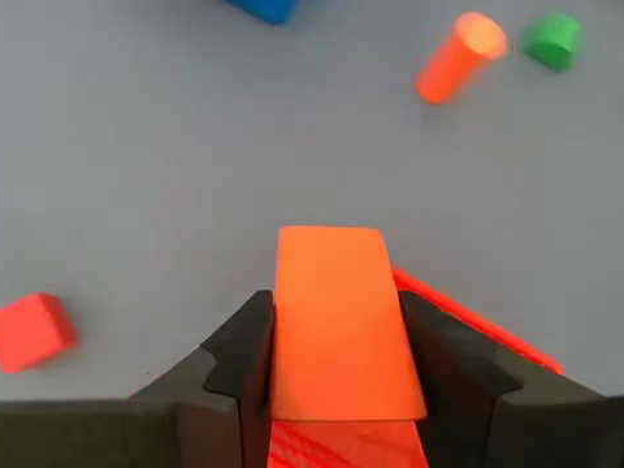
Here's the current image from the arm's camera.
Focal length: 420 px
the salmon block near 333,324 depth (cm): 9
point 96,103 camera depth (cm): 28
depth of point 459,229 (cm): 31
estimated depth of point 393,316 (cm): 9
